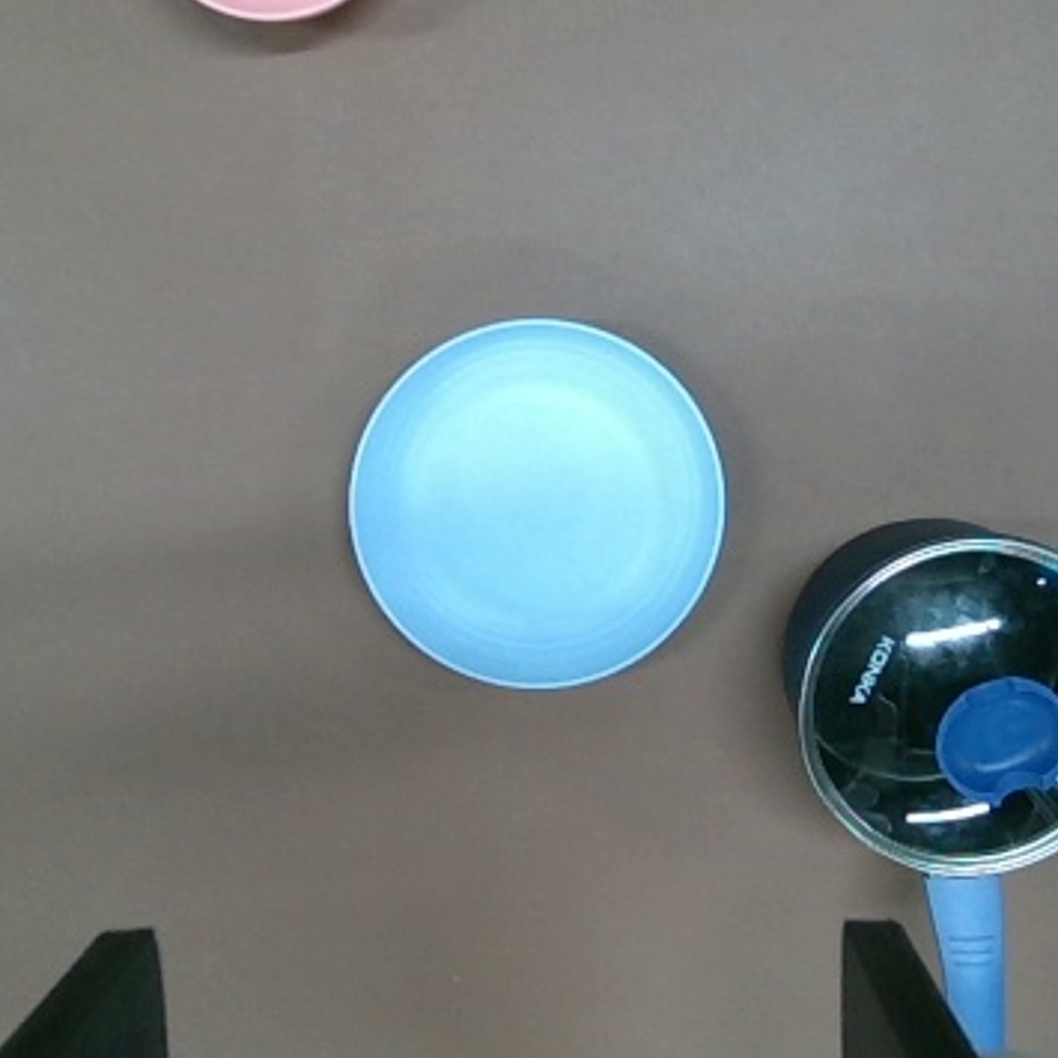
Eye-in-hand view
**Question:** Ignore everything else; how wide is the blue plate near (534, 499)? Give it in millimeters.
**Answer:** 199 mm

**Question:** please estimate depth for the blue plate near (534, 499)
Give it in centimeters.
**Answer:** 63.6 cm

